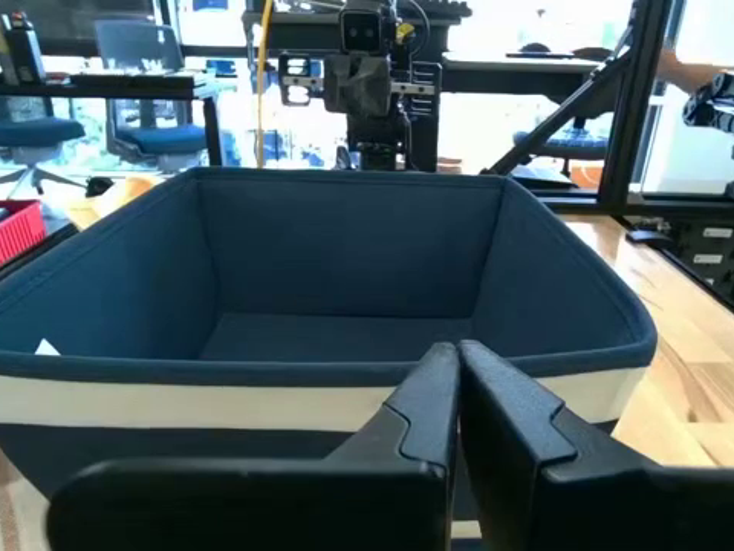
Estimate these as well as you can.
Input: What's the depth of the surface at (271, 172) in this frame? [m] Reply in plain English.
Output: Looking through the camera, the surface at (271, 172) is about 0.429 m away.
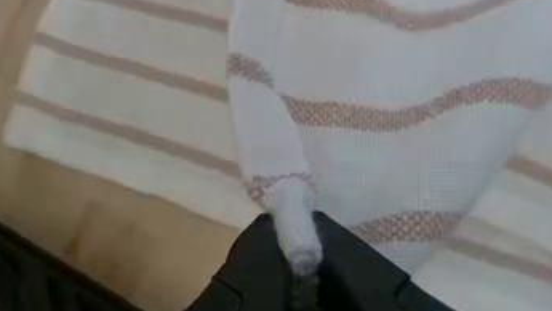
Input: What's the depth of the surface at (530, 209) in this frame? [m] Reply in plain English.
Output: Looking through the camera, the surface at (530, 209) is about 0.225 m away.
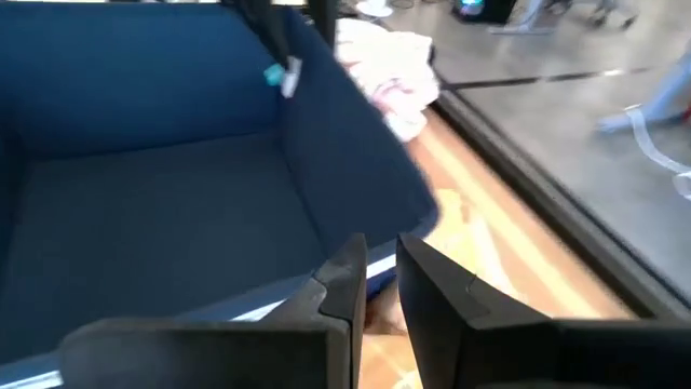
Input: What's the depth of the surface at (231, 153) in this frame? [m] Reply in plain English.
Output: Looking through the camera, the surface at (231, 153) is about 0.377 m away.
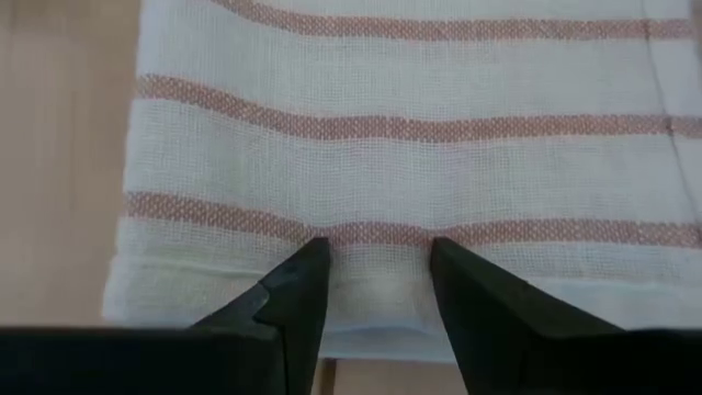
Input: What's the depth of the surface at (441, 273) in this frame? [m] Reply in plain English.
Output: Looking through the camera, the surface at (441, 273) is about 0.097 m away.
